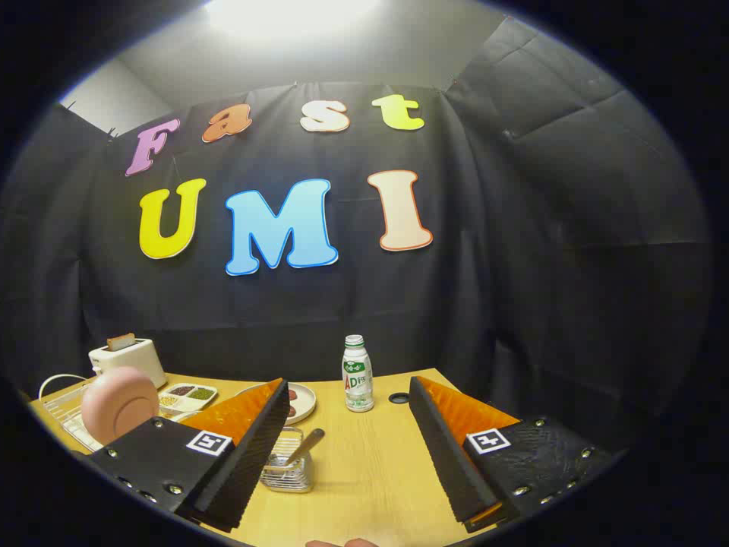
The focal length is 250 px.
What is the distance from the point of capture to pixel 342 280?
0.673 metres

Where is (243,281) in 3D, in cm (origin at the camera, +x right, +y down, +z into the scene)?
(-33.9, 2.3, 64.1)

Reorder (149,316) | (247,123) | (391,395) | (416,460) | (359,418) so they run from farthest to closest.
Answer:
1. (247,123)
2. (149,316)
3. (391,395)
4. (359,418)
5. (416,460)

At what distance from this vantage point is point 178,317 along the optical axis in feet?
1.974

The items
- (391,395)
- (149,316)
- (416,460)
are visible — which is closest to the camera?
(416,460)

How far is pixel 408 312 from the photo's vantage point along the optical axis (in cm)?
68.8

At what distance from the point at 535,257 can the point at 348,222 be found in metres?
0.540

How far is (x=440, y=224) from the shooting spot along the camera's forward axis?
718mm

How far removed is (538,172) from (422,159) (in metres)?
0.381

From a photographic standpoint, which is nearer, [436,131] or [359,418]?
[359,418]

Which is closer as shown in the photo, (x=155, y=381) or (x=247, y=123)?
(x=155, y=381)

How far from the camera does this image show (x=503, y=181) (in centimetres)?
64.5

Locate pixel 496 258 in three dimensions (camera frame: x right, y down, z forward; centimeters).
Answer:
(41.5, -5.7, 70.7)

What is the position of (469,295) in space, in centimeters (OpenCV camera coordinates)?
(32.3, 7.3, 71.3)

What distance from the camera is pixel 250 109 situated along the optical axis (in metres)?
0.681

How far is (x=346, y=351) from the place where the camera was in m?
0.451

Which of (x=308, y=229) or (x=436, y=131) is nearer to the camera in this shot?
(x=308, y=229)

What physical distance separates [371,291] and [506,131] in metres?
0.747

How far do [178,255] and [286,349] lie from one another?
475 millimetres

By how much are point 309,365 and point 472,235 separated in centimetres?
66.6

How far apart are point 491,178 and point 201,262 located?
3.154 feet

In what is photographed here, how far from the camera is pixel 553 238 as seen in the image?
1.671ft

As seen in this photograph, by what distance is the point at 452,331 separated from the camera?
70.4 centimetres
